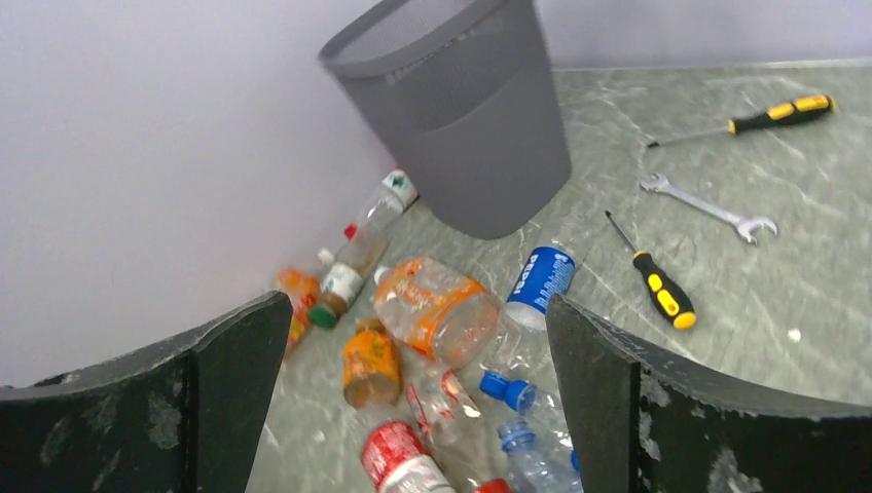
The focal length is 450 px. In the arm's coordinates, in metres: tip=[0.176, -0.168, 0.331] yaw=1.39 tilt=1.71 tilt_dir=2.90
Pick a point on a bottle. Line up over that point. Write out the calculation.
Bottle: at (370, 354)
Going straight down, the gripper lands: below the picture
Error right in the picture ≈ -0.189 m
Error up in the picture ≈ 0.201 m
Picture right, in the arm's axes = (cos(yaw), sin(yaw)) = (cos(1.39), sin(1.39)) = (0.180, 0.984)
Picture up, in the arm's axes = (-sin(yaw), cos(yaw)) = (-0.984, 0.180)
Move = error right · picture right + error up · picture up = -0.189 · (0.180, 0.984) + 0.201 · (-0.984, 0.180) = (-0.232, -0.150) m
New position = tip + move = (0.176, -0.168) + (-0.232, -0.150) = (-0.056, -0.318) m
Length of the move = √((-0.232)² + (-0.150)²) = 0.276 m
Lined up already (within 0.02 m)? 0.276 ≥ 0.02, so no
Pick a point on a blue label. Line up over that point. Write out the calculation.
Blue label: at (549, 267)
Going straight down, the gripper lands: below the picture
Error right in the picture ≈ 0.032 m
Error up in the picture ≈ 0.249 m
Picture right, in the arm's axes = (cos(yaw), sin(yaw)) = (cos(1.39), sin(1.39)) = (0.180, 0.984)
Picture up, in the arm's axes = (-sin(yaw), cos(yaw)) = (-0.984, 0.180)
Move = error right · picture right + error up · picture up = 0.032 · (0.180, 0.984) + 0.249 · (-0.984, 0.180) = (-0.239, 0.076) m
New position = tip + move = (0.176, -0.168) + (-0.239, 0.076) = (-0.063, -0.092) m
Length of the move = √((-0.239)² + 0.076²) = 0.251 m
Lined up already (within 0.02 m)? 0.251 ≥ 0.02, so no
